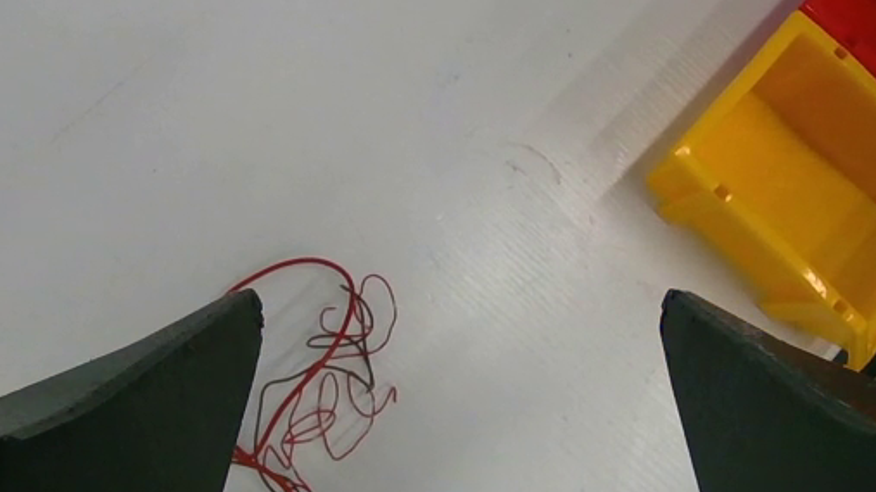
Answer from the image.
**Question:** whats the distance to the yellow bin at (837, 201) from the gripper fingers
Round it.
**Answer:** 39 centimeters

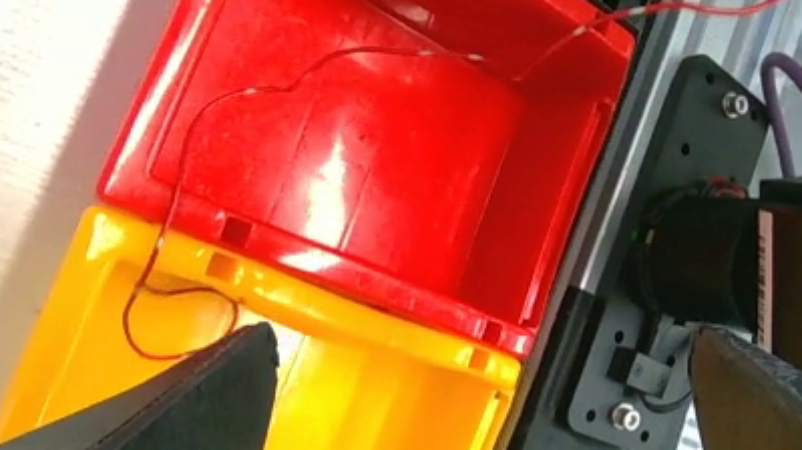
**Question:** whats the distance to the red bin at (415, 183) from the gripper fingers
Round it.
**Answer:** 18 centimeters

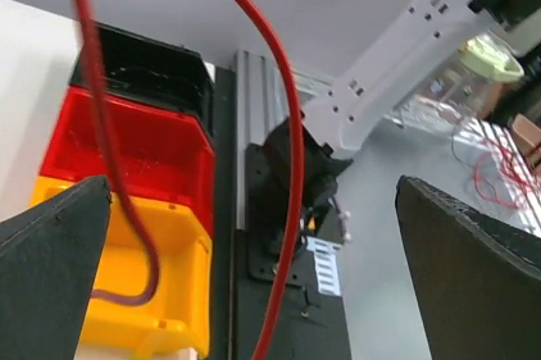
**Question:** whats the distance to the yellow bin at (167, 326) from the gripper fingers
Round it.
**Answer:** 29 centimeters

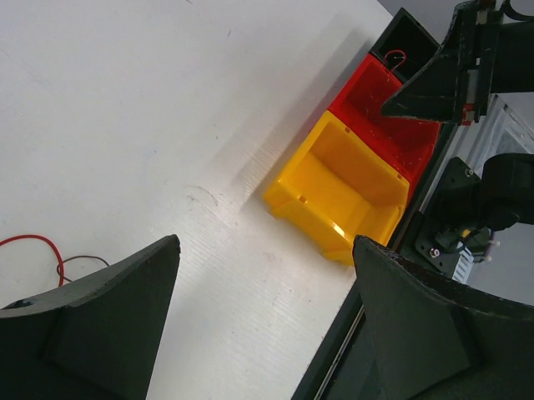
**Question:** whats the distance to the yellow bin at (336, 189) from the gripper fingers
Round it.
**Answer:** 32 centimeters

